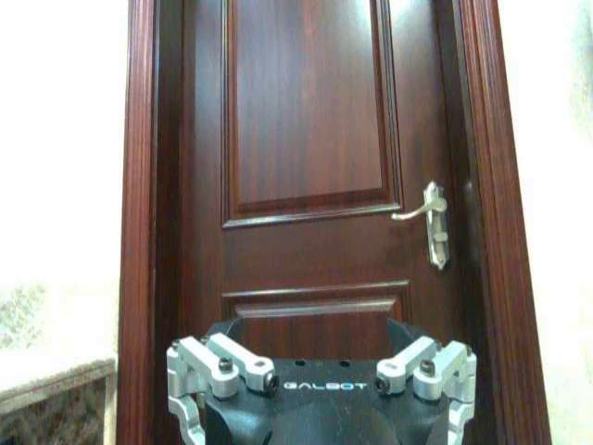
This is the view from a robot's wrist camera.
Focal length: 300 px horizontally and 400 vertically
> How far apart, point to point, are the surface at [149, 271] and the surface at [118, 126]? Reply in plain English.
roughly 28.8 cm
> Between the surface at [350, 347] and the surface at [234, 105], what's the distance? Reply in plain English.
About 54.0 cm, straight-line.
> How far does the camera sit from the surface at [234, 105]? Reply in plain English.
It's roughly 78.7 cm from the lens.
